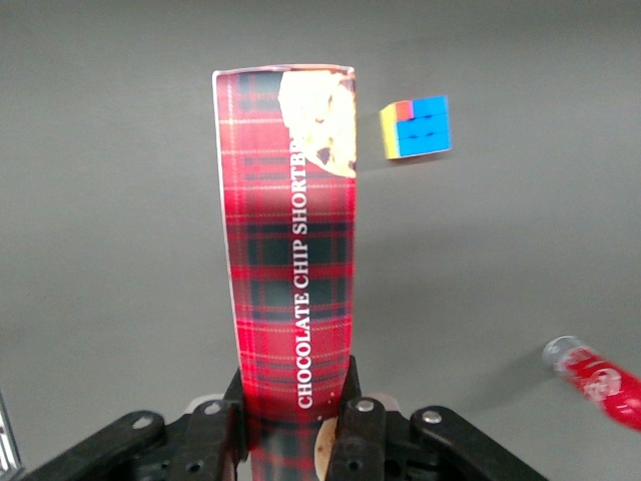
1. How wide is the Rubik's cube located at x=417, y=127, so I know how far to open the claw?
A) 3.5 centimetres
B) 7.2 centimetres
B
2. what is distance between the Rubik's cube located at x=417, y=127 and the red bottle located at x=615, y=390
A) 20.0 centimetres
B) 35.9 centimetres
B
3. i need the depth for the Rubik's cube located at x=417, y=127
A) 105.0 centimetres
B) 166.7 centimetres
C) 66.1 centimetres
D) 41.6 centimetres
D
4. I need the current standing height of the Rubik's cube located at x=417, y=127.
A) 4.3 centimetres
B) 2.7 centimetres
A
